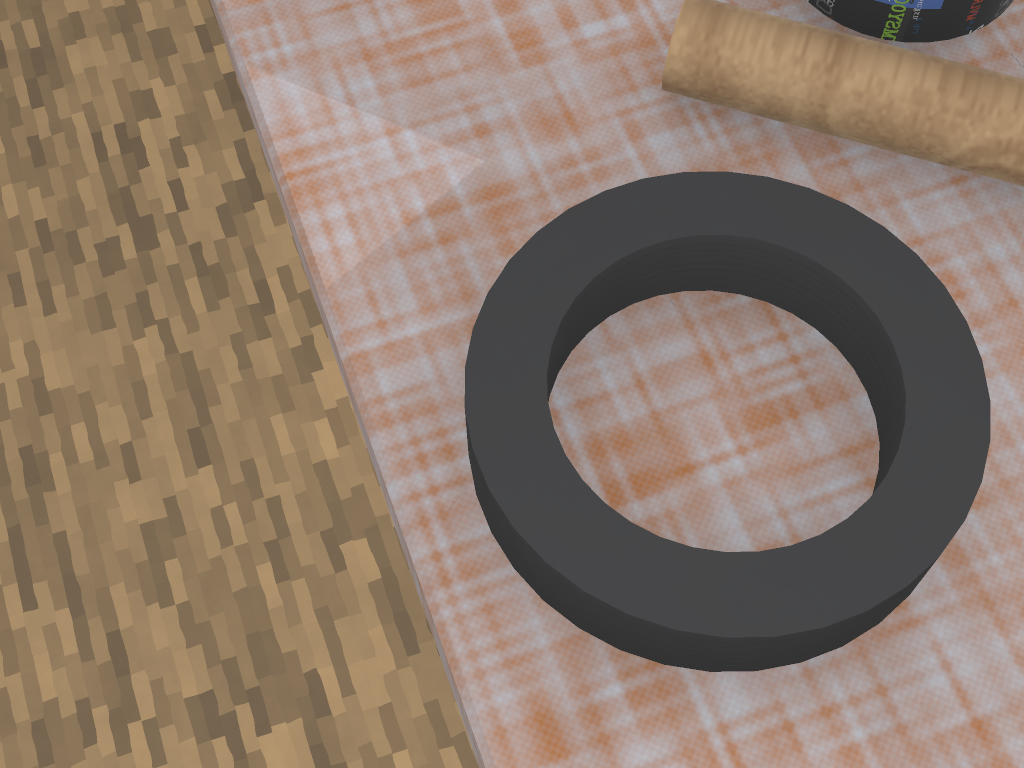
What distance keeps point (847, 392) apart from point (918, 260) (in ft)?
0.112

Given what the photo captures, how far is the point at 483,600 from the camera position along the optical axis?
0.293 meters

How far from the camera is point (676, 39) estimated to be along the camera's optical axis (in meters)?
0.335

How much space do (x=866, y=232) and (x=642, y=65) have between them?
8.6 cm

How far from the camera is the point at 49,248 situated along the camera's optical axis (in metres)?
1.157

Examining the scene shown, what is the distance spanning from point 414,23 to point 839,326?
0.468ft

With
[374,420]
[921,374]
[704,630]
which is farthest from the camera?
[374,420]

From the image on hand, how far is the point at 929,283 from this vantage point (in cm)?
30.1

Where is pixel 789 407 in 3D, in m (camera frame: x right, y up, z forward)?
(0.064, -0.005, 0.314)

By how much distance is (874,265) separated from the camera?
0.303m

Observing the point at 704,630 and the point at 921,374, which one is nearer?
the point at 704,630

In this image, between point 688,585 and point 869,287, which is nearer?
point 688,585

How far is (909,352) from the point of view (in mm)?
293

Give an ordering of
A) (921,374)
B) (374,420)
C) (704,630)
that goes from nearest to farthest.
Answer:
(704,630), (921,374), (374,420)

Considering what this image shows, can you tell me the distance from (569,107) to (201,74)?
37.88 inches

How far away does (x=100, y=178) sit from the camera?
1191mm

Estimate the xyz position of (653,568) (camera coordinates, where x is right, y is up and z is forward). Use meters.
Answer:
(0.028, -0.037, 0.270)

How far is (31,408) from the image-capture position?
1087 millimetres

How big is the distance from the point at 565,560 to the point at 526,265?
0.229ft

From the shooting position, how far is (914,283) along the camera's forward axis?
0.301m

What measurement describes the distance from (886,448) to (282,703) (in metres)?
0.750

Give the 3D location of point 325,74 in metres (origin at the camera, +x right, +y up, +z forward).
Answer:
(-0.049, 0.082, 0.360)
